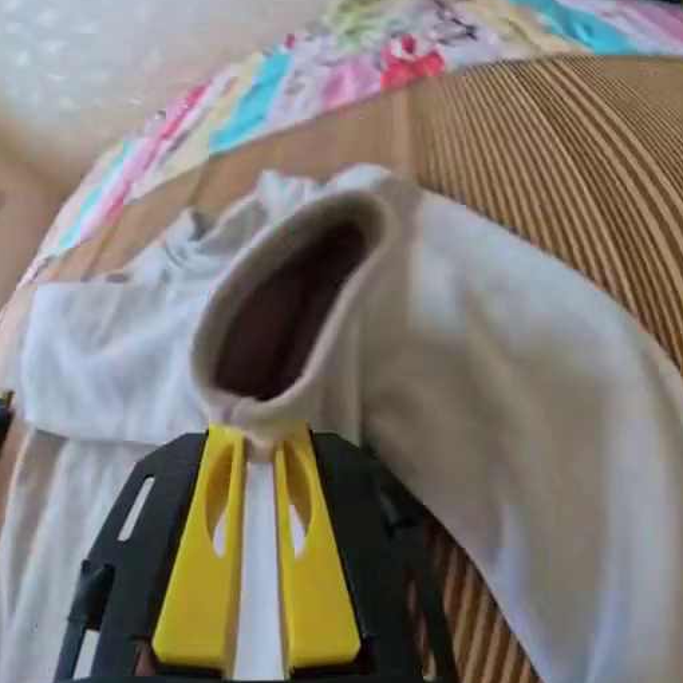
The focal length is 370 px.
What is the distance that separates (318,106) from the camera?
546 millimetres

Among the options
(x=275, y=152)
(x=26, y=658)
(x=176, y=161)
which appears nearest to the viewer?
(x=26, y=658)

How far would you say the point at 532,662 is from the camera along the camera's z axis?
0.11 metres

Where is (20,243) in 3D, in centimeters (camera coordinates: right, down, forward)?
(-138.7, -54.2, 128.6)

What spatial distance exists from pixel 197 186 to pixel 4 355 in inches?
24.25

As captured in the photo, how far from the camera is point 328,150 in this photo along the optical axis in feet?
1.41

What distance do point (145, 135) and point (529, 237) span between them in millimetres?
1310

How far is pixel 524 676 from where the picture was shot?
110 millimetres

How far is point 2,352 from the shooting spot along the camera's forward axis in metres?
0.68

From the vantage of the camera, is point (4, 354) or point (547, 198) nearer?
point (547, 198)

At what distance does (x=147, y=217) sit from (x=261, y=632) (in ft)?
2.05

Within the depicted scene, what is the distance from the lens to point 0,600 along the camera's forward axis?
0.22 m

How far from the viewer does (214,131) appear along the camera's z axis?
695 mm

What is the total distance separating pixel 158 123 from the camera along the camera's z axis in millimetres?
1090

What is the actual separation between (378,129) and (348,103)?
0.13m

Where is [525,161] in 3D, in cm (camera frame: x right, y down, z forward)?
(16.0, -15.7, 29.6)

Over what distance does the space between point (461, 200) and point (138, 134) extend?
1364 millimetres

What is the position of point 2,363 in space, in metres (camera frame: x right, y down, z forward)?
(-0.764, 0.007, 0.629)

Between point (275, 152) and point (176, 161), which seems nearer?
point (275, 152)

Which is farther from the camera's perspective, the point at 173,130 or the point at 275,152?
the point at 173,130

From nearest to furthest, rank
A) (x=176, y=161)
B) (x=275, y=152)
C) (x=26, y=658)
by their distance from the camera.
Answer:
(x=26, y=658) < (x=275, y=152) < (x=176, y=161)

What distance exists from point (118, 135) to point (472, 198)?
158.2cm

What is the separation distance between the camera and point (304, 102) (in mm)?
587
